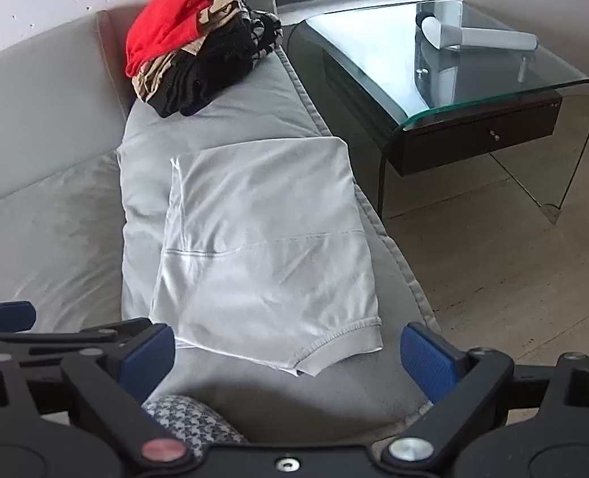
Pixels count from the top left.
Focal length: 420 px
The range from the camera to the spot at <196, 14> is 577 mm.
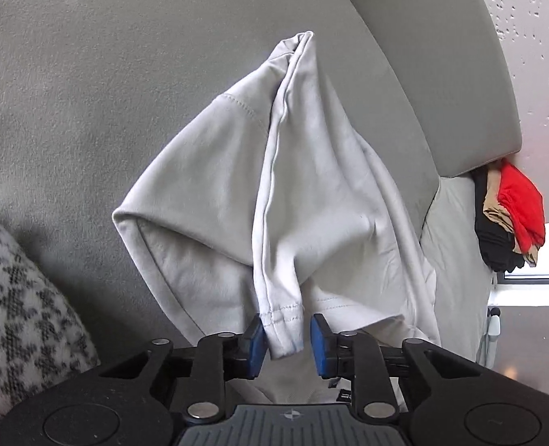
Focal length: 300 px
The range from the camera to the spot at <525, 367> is 1276 mm.
